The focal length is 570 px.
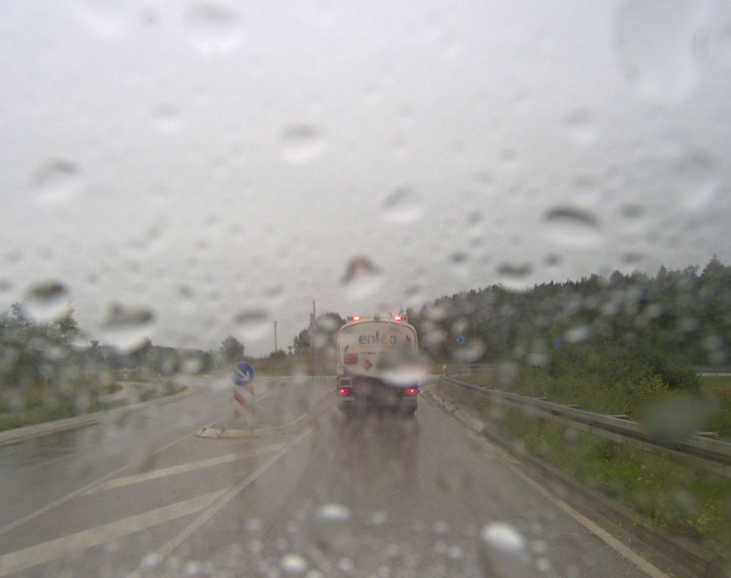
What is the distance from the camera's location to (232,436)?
43.4 ft

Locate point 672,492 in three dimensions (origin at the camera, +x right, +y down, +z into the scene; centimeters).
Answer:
(305, 201, 559)

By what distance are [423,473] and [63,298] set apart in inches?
1088

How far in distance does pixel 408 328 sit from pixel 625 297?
3157 centimetres

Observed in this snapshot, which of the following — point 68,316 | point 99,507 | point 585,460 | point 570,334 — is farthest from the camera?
point 570,334

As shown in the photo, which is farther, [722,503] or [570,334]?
[570,334]

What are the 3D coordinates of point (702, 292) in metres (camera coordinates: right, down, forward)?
(40.70, 0.70, 71.41)

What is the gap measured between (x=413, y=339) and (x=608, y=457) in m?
9.41

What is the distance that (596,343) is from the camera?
42.4 metres

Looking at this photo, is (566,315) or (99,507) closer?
(99,507)

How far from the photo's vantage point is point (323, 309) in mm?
16986

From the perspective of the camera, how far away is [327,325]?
17.0m

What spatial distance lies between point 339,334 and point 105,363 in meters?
58.3

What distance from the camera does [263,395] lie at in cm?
1369

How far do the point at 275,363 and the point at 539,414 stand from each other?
6.39 meters

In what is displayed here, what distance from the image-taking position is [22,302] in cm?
3317

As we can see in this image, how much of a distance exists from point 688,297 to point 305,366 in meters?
69.2

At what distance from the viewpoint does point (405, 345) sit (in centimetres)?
1692

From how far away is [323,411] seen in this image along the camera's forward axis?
45.4ft

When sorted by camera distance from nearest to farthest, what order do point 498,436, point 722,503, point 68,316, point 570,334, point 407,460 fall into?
point 722,503
point 498,436
point 407,460
point 68,316
point 570,334

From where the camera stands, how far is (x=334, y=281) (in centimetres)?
1709

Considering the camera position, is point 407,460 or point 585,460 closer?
point 585,460

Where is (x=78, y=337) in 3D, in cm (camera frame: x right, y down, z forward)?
(-1769, 299, 3473)
